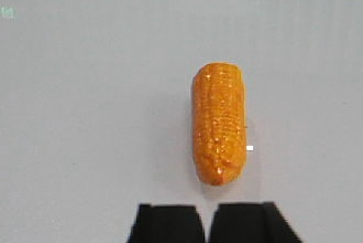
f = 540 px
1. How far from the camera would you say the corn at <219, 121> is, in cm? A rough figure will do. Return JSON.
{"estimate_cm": 39}
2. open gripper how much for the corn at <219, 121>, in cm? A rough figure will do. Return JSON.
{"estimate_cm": 4}
